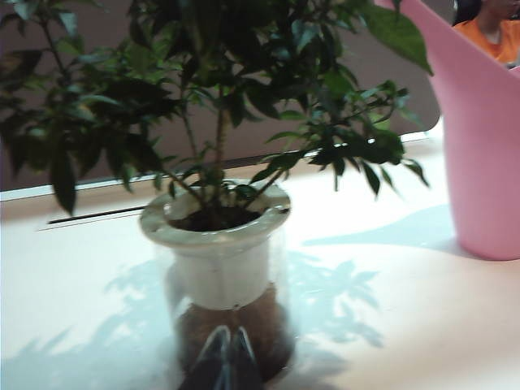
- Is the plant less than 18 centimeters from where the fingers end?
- yes
